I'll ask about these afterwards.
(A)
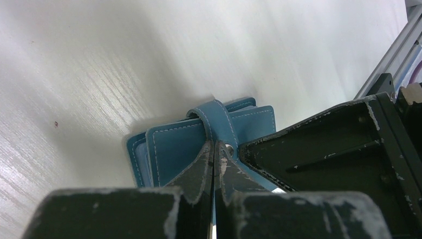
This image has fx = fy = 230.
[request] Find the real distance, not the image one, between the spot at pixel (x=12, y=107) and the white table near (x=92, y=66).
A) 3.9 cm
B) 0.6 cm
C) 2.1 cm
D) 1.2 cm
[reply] A
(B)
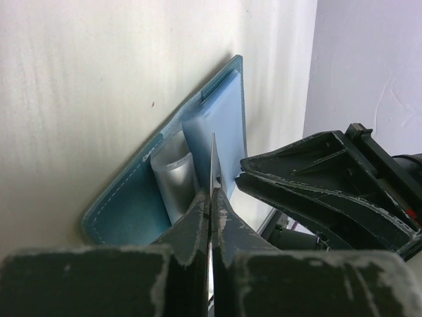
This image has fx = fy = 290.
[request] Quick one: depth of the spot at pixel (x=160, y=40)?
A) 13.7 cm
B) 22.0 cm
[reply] A
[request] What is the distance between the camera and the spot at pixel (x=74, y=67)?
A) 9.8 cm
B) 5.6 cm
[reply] A
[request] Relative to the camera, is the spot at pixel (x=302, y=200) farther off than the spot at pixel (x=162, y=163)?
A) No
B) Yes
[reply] B
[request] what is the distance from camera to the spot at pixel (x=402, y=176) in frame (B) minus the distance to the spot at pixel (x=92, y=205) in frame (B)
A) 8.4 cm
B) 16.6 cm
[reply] A
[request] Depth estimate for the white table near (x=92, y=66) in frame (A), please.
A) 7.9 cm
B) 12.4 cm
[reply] B
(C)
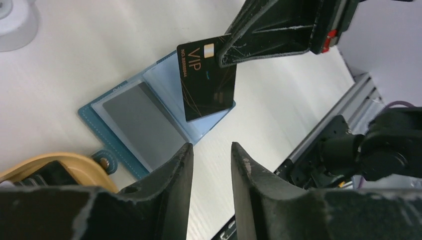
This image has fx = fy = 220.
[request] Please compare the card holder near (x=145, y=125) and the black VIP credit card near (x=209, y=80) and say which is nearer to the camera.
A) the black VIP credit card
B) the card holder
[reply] A
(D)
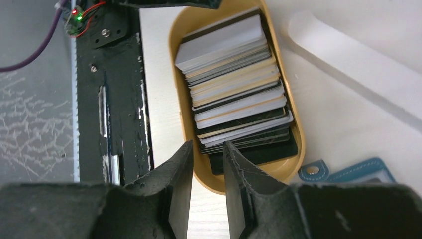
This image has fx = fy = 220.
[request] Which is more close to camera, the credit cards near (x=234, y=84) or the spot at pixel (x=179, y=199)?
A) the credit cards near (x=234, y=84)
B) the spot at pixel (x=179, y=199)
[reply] B
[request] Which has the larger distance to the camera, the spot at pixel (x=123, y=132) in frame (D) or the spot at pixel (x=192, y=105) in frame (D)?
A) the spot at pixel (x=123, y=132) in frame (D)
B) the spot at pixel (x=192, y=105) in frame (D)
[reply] A
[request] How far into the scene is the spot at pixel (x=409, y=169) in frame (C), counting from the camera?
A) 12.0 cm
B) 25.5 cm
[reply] B
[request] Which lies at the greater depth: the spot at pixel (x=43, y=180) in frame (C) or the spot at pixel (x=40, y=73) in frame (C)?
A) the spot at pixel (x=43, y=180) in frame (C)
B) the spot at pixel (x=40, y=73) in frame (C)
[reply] B
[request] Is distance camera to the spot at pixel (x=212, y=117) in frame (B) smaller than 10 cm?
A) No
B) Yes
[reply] A
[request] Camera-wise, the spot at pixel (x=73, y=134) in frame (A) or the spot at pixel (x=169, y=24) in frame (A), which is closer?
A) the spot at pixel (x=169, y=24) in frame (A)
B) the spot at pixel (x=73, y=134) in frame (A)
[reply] B
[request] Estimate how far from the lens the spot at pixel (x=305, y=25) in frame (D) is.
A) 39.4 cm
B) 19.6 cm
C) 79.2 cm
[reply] B
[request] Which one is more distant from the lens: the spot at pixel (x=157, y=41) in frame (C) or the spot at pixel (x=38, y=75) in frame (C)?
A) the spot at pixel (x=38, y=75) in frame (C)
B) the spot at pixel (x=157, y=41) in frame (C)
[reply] B
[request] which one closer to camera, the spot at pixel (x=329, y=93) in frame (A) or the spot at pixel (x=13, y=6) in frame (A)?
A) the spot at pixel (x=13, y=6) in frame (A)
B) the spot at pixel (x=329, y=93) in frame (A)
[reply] A
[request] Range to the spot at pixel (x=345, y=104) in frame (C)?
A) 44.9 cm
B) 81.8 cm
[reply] A
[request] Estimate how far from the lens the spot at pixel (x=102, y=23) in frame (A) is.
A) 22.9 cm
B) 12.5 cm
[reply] B
